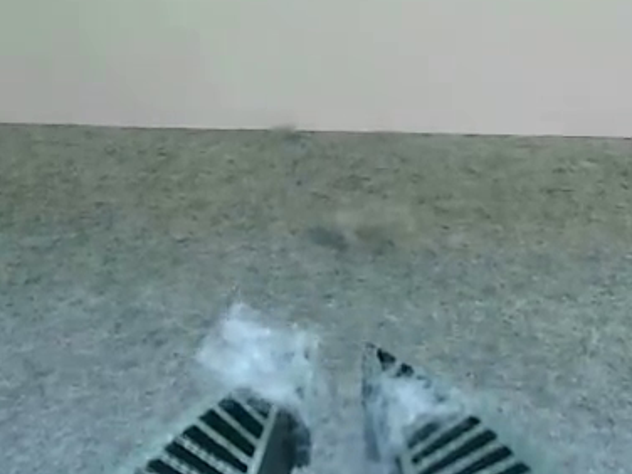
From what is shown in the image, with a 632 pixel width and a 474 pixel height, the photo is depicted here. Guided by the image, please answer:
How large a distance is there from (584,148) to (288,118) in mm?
177

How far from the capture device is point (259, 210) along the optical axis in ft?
1.258

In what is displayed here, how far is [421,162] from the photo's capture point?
43.0cm

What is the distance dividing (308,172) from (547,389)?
0.605ft

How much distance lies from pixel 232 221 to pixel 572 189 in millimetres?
183

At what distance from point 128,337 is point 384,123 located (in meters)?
0.223

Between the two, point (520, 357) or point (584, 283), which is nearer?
point (520, 357)

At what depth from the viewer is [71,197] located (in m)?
0.387

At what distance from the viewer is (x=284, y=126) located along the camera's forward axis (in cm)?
46.3

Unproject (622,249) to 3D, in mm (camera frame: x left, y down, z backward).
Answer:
(-148, 6, -362)

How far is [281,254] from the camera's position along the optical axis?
35.4 cm

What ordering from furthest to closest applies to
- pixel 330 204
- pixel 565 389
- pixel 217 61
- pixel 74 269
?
pixel 217 61, pixel 330 204, pixel 74 269, pixel 565 389

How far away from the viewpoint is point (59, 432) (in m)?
0.267

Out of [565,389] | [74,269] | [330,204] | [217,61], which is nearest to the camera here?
[565,389]

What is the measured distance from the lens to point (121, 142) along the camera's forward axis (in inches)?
17.17

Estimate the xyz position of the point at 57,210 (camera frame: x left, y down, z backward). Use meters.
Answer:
(0.125, -0.013, -0.377)

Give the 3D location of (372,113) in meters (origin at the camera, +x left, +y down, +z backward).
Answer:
(-0.034, -0.075, -0.458)

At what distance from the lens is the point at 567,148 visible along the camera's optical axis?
44.3cm

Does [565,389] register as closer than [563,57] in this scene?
Yes

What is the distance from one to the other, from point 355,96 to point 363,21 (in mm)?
46

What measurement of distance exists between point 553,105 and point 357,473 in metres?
0.287

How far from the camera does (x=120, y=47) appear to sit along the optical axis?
436 mm

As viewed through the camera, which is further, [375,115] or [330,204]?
[375,115]
